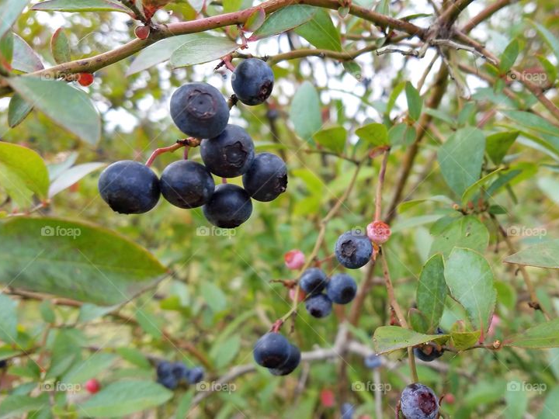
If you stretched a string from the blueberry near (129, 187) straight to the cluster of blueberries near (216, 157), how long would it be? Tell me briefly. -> Roughly 1.8 cm.
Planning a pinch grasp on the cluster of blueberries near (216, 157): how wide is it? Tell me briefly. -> Around 3.8 cm across.
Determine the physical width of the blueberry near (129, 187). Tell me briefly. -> Maybe 1.2 cm.
